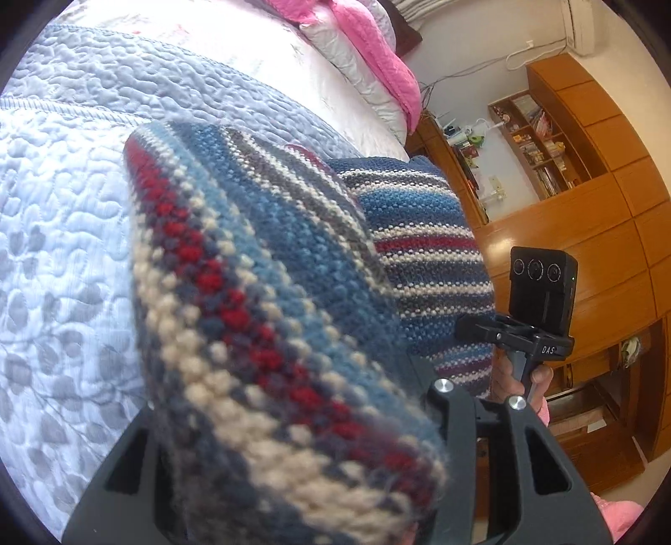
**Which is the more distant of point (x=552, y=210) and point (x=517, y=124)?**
point (x=517, y=124)

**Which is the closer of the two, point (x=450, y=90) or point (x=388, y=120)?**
point (x=388, y=120)

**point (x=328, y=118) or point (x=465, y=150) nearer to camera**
point (x=328, y=118)

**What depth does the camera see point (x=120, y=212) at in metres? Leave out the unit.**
0.12

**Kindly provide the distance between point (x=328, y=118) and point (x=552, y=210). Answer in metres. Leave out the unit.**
1.76

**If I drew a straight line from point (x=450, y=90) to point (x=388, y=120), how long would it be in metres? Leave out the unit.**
1.54

